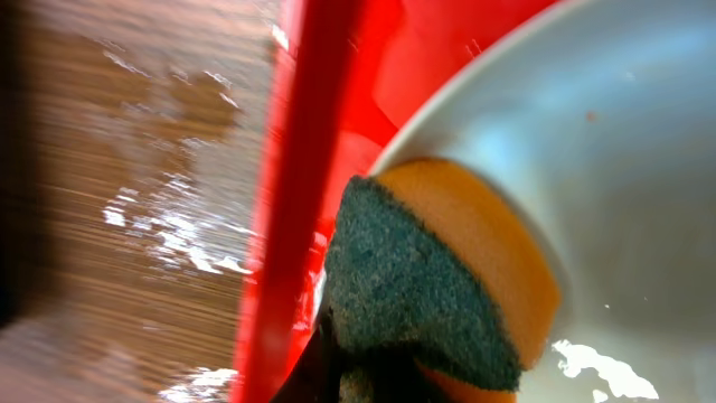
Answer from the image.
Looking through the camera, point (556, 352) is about 10.5 centimetres away.
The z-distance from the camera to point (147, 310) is 13.6 centimetres.
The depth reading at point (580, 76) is 8.0 centimetres.
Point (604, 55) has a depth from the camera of 7.7 centimetres.
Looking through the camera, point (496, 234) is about 8.5 centimetres away.
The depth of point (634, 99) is 7.9 centimetres.
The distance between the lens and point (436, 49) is 8.7 centimetres.
